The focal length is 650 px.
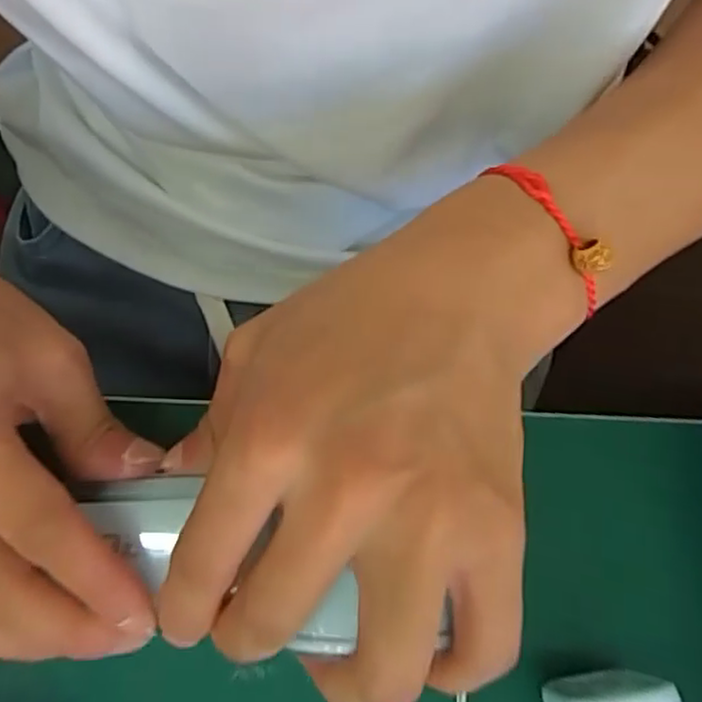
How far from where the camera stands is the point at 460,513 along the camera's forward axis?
0.497 ft

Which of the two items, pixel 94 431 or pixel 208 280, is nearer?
pixel 94 431

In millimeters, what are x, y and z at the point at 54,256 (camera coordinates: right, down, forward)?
(-164, -52, 341)

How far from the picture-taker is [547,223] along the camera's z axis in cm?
17.5

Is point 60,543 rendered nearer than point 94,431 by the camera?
Yes

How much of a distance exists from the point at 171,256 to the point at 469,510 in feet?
0.697

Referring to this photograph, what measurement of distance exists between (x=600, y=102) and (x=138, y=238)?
0.210m

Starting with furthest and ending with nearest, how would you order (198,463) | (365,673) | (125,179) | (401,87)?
(125,179) > (401,87) > (198,463) > (365,673)

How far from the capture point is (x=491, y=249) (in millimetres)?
172

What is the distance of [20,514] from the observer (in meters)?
0.166

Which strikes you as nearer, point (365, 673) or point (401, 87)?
point (365, 673)

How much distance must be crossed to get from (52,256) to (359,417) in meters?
0.265

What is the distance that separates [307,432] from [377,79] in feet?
0.429

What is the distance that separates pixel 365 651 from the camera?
0.152m

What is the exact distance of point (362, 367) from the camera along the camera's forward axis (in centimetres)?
15.5

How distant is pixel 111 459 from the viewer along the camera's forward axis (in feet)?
0.630

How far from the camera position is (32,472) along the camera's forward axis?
170 mm

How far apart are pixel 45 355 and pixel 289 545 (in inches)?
3.88

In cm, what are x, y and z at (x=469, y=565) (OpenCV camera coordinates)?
(2.6, 4.9, 15.6)

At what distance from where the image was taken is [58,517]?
169mm

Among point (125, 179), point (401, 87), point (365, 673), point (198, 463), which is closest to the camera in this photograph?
point (365, 673)

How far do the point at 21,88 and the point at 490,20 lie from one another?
0.252 m

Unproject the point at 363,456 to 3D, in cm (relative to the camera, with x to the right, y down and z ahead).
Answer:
(0.2, 2.3, 14.5)
